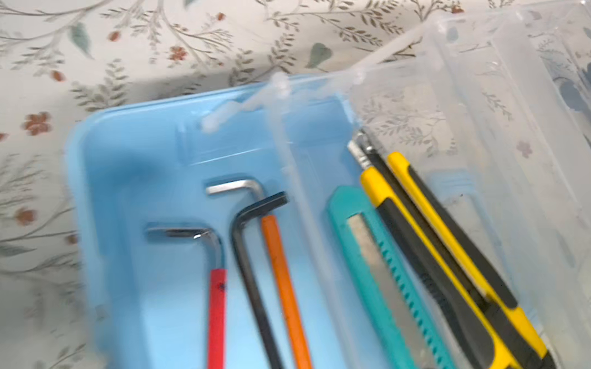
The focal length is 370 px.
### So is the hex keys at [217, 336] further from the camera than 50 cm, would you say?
nope

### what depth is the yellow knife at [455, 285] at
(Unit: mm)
Roughly 186 mm from the viewpoint.

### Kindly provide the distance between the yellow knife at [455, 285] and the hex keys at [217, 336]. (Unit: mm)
The distance is about 141 mm.

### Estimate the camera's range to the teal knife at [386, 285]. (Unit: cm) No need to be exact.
About 19 cm.

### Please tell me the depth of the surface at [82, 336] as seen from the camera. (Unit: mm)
Maybe 225 mm.

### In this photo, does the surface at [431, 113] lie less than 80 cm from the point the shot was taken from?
yep

